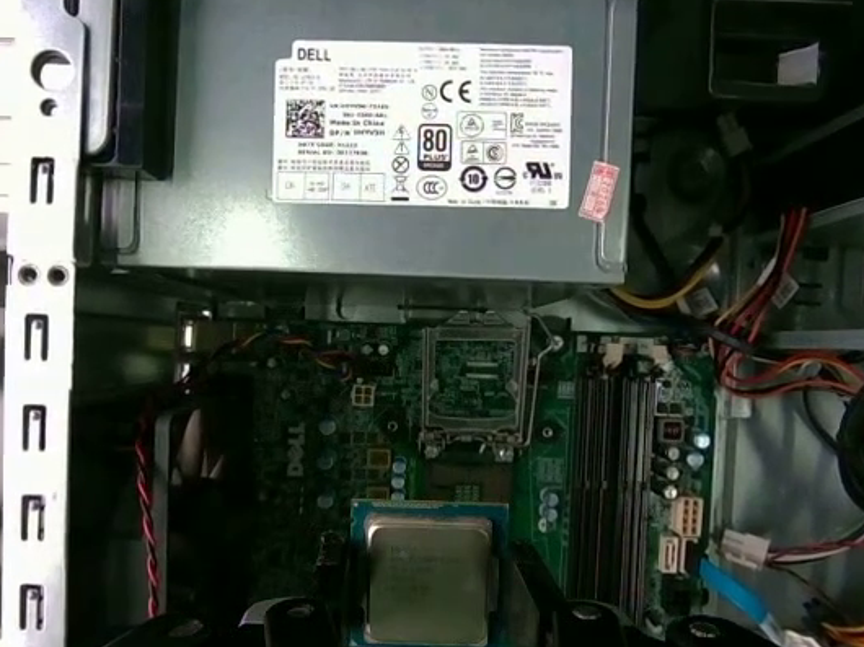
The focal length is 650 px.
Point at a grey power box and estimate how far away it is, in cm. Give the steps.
Location: (426, 123)
Edges: (178, 114), (629, 129)
Size in pixels = √((629 - 178)² + (129 - 114)²) = 451 px
True size ≈ 11.8 cm
Depth = focal length · true size / size in pixels = 650 · 11.8 / 451 = 17.0 cm
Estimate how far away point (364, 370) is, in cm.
31.0
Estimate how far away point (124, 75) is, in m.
0.157
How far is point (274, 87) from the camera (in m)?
0.168
